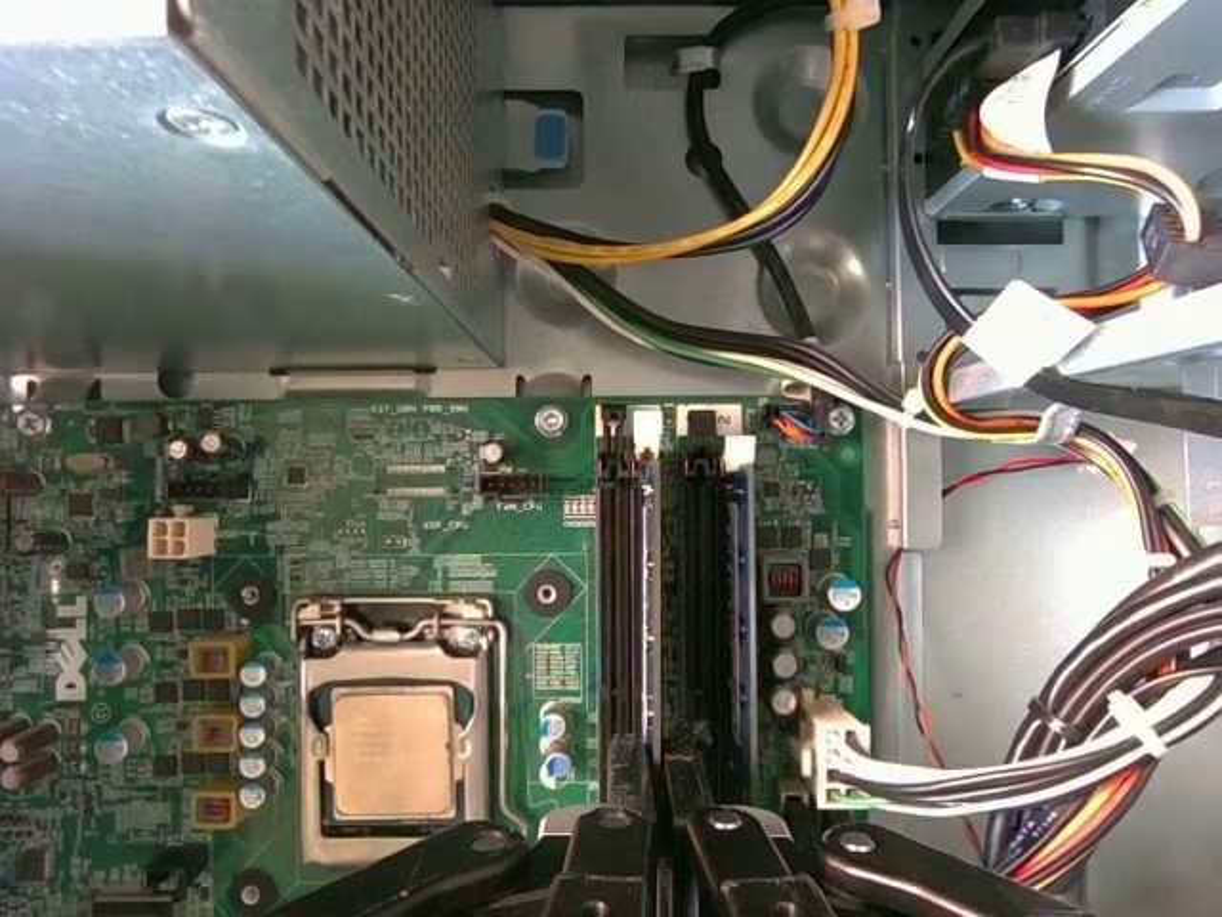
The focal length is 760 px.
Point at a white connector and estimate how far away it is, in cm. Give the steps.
Position in the image: (829, 725)
Edge pixels: (833, 699), (836, 808)
Size in pixels = √((836 - 833)² + (808 - 699)²) = 109 px
Actual size ≈ 2.4 cm
Depth = focal length · actual size / size in pixels = 760 · 2.4 / 109 = 16.7 cm
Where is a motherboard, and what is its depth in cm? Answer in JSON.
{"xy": [312, 635], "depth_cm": 18.8}
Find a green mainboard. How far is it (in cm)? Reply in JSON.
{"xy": [363, 505], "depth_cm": 19.2}
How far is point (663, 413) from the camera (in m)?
0.180
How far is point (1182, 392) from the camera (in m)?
0.128
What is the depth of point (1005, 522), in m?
0.205
